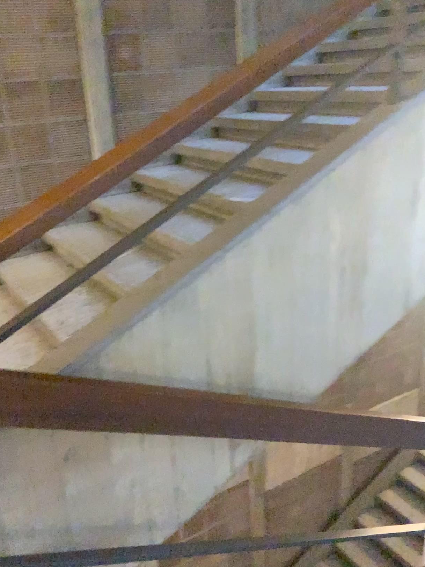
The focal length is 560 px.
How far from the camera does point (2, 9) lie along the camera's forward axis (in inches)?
125

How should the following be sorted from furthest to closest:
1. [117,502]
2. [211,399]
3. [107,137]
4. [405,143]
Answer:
[107,137] → [405,143] → [117,502] → [211,399]

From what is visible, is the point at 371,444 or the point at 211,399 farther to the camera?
the point at 371,444

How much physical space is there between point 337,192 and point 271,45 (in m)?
0.52

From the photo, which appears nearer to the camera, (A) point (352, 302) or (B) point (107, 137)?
(A) point (352, 302)

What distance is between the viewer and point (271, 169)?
2.71 m

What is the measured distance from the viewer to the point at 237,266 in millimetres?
1710

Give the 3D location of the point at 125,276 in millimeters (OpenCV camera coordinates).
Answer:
(-402, -31, 2553)

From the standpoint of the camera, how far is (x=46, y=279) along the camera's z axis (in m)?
2.95

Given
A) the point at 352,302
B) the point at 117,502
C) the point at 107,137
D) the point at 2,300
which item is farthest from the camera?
the point at 107,137

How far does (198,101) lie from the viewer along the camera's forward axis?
1418 millimetres

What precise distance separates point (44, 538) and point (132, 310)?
2.29 ft

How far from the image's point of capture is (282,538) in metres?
1.90

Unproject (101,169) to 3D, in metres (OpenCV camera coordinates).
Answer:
(-0.29, -0.29, 1.42)

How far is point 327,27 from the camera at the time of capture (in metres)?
1.60

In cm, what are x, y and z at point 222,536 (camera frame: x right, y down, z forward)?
(3, 81, 183)

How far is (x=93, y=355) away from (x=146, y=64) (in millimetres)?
2816

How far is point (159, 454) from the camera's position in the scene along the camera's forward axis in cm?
176

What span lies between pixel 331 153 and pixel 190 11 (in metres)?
2.47

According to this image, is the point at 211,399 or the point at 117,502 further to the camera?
the point at 117,502

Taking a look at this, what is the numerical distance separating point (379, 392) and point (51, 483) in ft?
4.23

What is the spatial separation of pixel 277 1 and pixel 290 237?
10.2 ft

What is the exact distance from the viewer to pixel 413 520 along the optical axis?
7.96 feet
